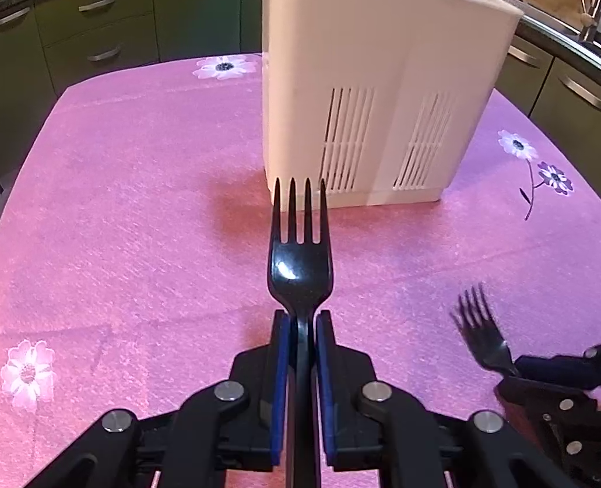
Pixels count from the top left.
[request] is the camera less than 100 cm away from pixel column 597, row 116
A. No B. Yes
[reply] B
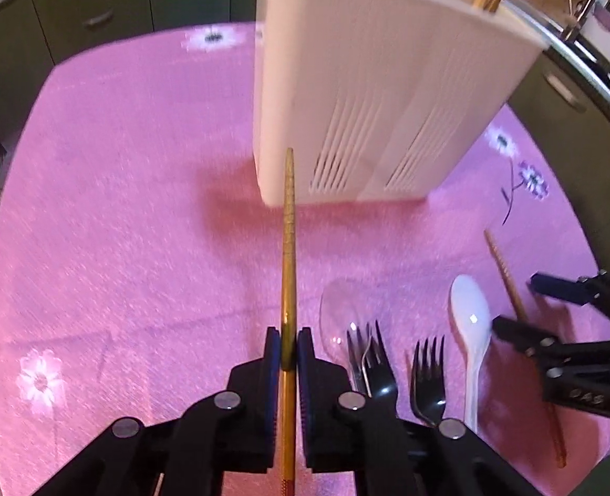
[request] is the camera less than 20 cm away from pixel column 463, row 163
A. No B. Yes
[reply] A
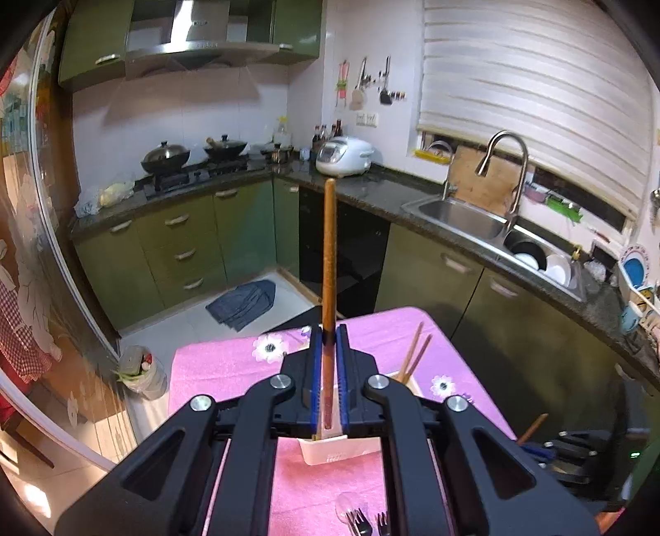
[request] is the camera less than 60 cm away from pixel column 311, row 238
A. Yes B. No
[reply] B
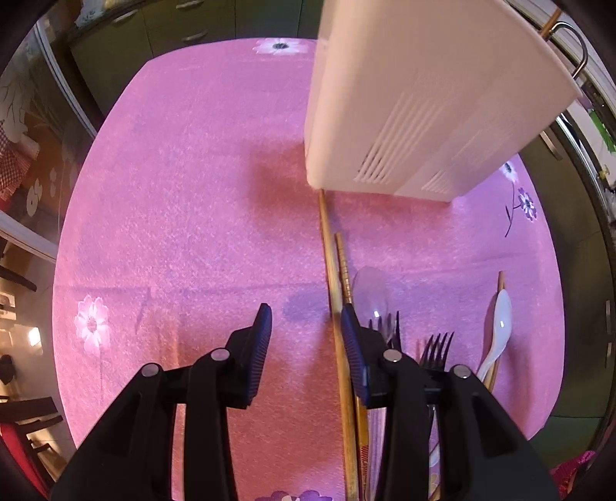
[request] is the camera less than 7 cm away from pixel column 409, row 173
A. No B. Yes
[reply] A
